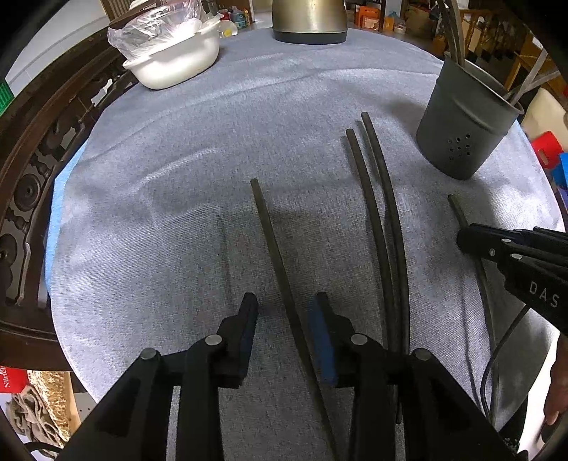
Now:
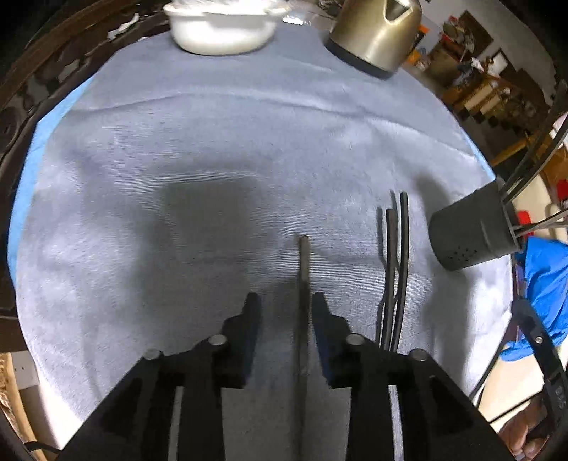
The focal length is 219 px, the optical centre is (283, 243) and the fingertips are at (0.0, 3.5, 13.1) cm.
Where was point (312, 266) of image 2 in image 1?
[266, 200]
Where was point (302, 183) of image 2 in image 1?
[256, 141]
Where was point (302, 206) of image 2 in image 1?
[258, 157]
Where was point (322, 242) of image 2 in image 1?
[282, 180]
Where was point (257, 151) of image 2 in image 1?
[215, 133]
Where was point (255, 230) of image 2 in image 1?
[215, 188]
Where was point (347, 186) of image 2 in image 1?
[302, 129]
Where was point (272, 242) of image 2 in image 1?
[232, 193]
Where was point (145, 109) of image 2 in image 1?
[131, 141]
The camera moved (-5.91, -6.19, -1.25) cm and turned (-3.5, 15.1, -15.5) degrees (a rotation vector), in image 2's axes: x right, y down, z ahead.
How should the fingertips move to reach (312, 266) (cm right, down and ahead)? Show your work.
Match in image 1: (266, 200)
Lens distortion: small
Corrected for the turn = (266, 200) rotated by (3.5, -15.1, 15.5) degrees = (221, 172)
Parallax in y = 172 - 266 = -94 px
Pixels from centre = 172 - 243 = -71 px
Depth = (focal length * move down - pixels from centre * move ahead) / parallax = (219 * (-6.19) - (-71) * (-1.25)) / (-94) = (-1355.61 - 88.75) / (-94) = -1444.36 / (-94) = 15.4 cm
Right of the camera = (x - centre x) * depth / focal length = (312 - 283) * 15.4 / 219 = 2.0 cm
Down from the camera = (y - centre y) * depth / focal length = (266 - 243) * 15.4 / 219 = 1.6 cm
Offset = (right, down, depth) - fingertips = (2.0, 1.6, 15.4) - (0.0, 3.5, 13.1) = (2.0, -1.9, 2.3) cm
Between the fingers? no
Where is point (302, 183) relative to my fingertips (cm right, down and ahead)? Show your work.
Match in image 1: (256, 141)
Lens distortion: too large to triangulate
Estimated depth: about 17.9 cm
Right of the camera: about 1.6 cm
Down from the camera: about -5.1 cm
Offset = (right, down, depth) - fingertips = (1.6, -5.1, 17.9) - (0.0, 3.5, 13.1) = (1.6, -8.6, 4.8) cm
Between the fingers? no
